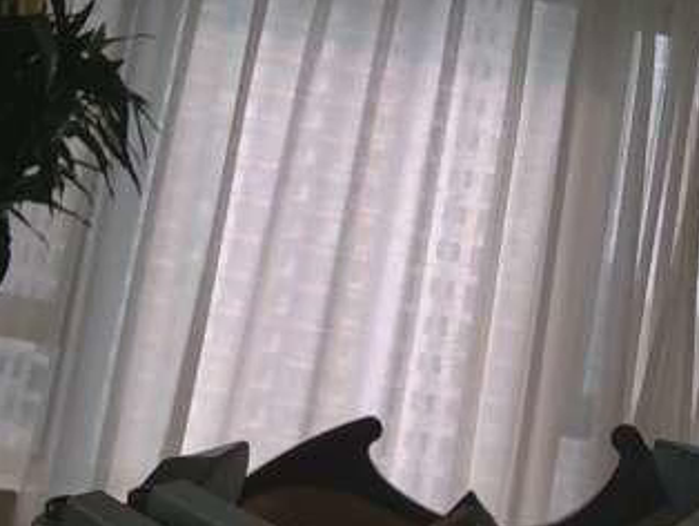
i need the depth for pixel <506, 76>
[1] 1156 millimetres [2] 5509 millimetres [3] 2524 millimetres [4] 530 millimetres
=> 3
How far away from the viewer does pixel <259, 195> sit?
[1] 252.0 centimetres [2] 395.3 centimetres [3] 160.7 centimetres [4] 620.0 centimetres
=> 1
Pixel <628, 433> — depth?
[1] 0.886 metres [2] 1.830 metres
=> 2
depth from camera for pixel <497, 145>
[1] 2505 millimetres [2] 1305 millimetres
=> 1
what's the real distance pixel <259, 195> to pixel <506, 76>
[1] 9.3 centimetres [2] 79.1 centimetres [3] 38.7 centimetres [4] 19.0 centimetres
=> 2
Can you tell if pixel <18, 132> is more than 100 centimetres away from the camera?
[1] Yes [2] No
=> 1
